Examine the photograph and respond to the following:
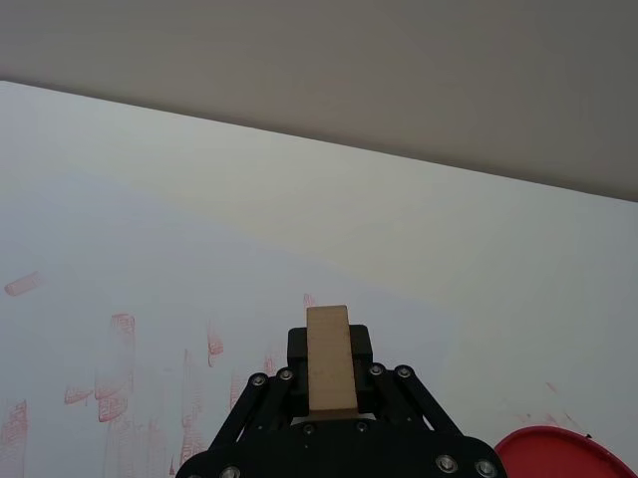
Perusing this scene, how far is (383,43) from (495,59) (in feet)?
0.243

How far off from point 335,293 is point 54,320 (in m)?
0.152

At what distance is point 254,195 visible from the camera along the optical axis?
27.7cm

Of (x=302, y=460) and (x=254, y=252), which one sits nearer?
(x=302, y=460)

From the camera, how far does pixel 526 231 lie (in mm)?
253

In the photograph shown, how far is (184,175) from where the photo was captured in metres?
0.291

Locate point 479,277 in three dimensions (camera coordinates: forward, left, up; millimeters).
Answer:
(231, -96, -22)

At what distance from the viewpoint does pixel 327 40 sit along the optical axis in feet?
0.912

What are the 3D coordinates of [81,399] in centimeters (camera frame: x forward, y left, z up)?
(17.9, 10.8, -7.4)

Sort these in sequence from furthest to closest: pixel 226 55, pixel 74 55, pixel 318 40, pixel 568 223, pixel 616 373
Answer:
pixel 74 55, pixel 226 55, pixel 318 40, pixel 568 223, pixel 616 373

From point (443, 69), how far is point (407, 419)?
23.1 cm

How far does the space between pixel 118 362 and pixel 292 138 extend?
0.692 ft

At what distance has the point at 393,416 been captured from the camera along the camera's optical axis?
129 millimetres

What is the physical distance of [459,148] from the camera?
0.993 ft

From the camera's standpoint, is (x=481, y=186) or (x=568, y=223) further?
(x=481, y=186)

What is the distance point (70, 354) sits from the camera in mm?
195

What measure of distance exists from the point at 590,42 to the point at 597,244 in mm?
121

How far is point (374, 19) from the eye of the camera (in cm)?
25.8

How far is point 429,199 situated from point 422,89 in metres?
0.081

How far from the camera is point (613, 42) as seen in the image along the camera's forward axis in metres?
0.224

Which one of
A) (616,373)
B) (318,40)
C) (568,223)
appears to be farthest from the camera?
(318,40)

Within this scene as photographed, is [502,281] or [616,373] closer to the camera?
[616,373]

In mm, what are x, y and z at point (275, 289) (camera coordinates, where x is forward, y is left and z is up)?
(225, 23, -29)
